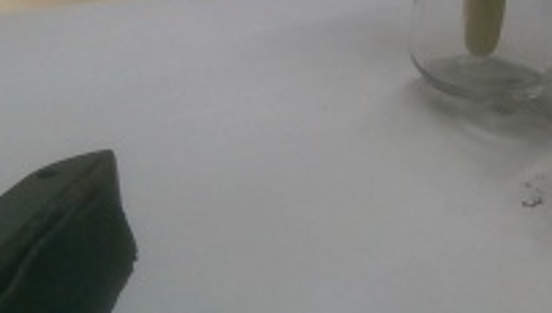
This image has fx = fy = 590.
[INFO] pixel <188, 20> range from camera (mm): 402
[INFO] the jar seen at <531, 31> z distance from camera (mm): 274
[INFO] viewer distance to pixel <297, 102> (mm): 314
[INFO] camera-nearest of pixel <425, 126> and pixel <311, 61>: pixel <425, 126>
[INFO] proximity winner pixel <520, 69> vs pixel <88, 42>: pixel <520, 69>
